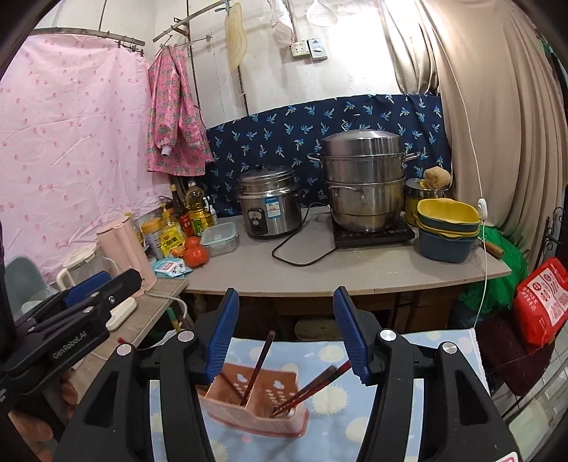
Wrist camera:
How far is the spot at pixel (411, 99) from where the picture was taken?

0.725 m.

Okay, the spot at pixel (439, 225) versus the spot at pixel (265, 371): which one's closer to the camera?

The spot at pixel (265, 371).

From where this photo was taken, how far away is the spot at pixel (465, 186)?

0.699 m.

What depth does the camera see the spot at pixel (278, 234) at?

0.862 m.

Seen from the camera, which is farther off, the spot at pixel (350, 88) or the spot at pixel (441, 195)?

The spot at pixel (350, 88).

